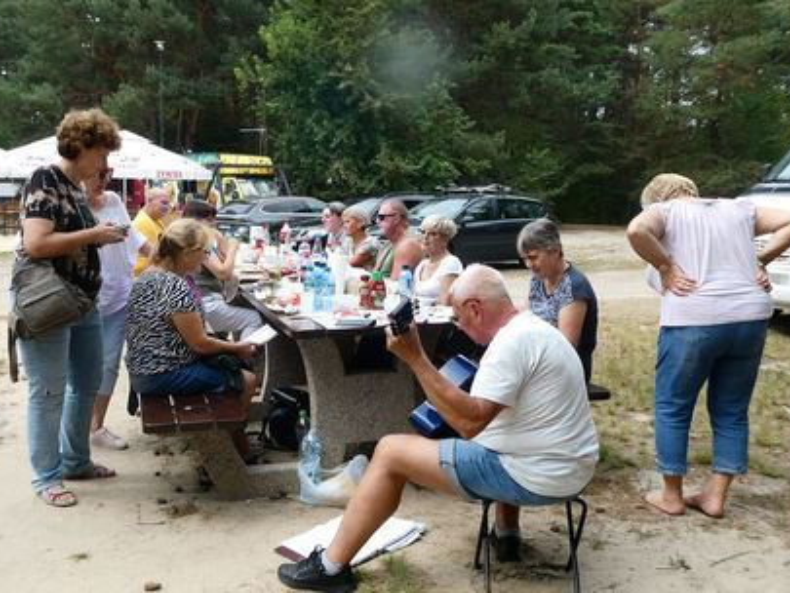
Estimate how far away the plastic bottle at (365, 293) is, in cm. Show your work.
Endpoints: (363, 273), (366, 309)
Physical size ≈ 19.6 cm
Apparent size = √((366 − 363)² + (309 − 273)²) = 36 px
Focal length ≈ 800 px
Distance from the camera = focal length × physical size ÷ apparent size = 800 × 19.6 ÷ 36 = 435.6 cm
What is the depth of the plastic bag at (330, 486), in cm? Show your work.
Endpoints: (297, 473), (364, 473)
Physical size ≈ 32.4 cm
Apparent size = 364 − 297 = 67 px
Distance from the camera = focal length × physical size ÷ apparent size = 800 × 32.4 ÷ 67 = 386.9 cm
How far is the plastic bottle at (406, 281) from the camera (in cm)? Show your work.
Endpoints: (406, 264), (405, 296)
Physical size ≈ 17.7 cm
Apparent size = √((406 − 405)² + (296 − 264)²) = 32 px
Distance from the camera = focal length × physical size ÷ apparent size = 800 × 17.7 ÷ 32 = 442.5 cm
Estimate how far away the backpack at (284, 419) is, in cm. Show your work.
Endpoints: (284, 387), (284, 451)
Physical size ≈ 37.9 cm
Apparent size = 451 − 387 = 64 px
Distance from the camera = focal length × physical size ÷ apparent size = 800 × 37.9 ÷ 64 = 473.8 cm
